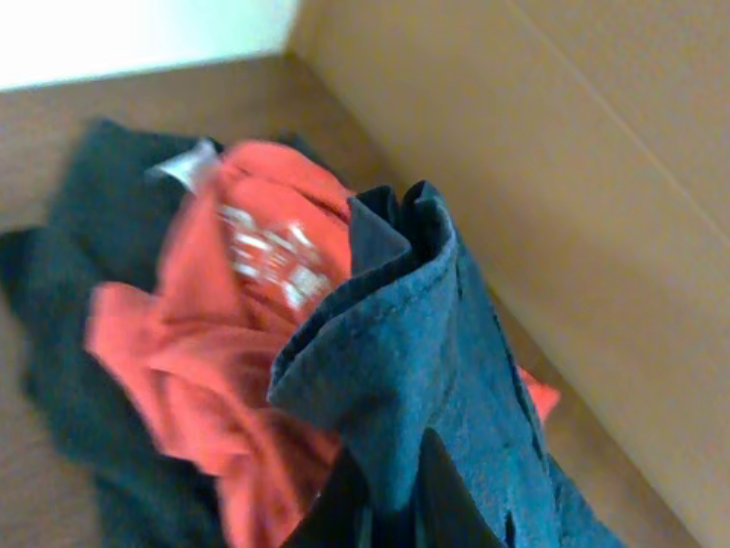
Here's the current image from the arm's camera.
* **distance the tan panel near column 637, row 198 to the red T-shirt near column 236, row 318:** 287 millimetres.
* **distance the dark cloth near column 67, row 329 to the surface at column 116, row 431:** 65 millimetres.
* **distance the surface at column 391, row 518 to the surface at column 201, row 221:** 278 millimetres.
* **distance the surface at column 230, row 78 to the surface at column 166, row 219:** 201 millimetres.
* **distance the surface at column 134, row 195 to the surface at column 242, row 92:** 178 millimetres.
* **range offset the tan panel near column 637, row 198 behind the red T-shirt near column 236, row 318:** 55 millimetres.
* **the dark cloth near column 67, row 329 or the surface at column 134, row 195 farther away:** The surface at column 134, row 195.
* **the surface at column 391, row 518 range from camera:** 69 millimetres.
